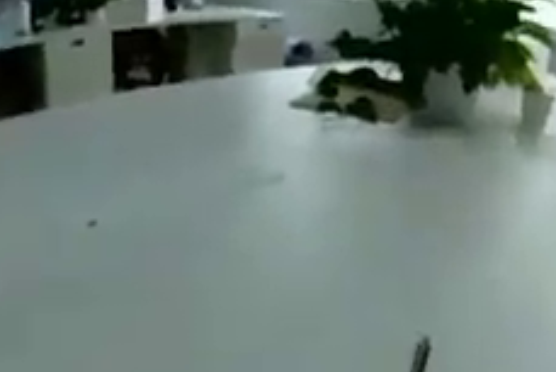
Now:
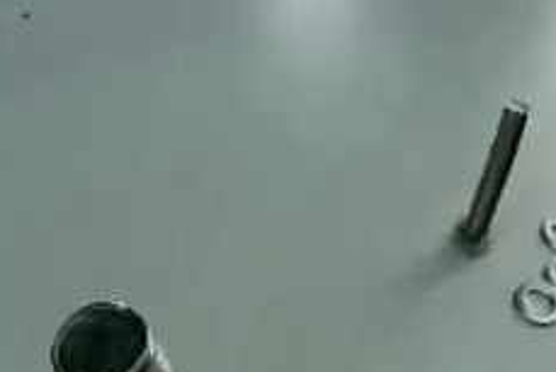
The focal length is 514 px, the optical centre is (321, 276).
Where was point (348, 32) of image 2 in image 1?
[333, 259]
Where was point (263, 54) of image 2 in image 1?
[276, 281]
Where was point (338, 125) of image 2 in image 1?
[328, 338]
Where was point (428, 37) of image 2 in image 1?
[389, 259]
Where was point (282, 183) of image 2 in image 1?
out of view
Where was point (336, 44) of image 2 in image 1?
[325, 271]
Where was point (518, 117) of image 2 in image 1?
[423, 346]
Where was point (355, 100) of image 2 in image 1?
[338, 319]
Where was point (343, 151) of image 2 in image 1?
[331, 357]
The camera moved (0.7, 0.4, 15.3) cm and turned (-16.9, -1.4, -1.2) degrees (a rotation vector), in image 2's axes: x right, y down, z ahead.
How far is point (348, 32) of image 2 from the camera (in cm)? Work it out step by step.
Same point in image 1: (333, 259)
Lens distortion: too large to triangulate
Estimated depth ≈ 31.5 cm
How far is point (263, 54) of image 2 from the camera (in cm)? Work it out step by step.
Same point in image 1: (276, 281)
Lens distortion: too large to triangulate
Estimated depth ≈ 28.6 cm
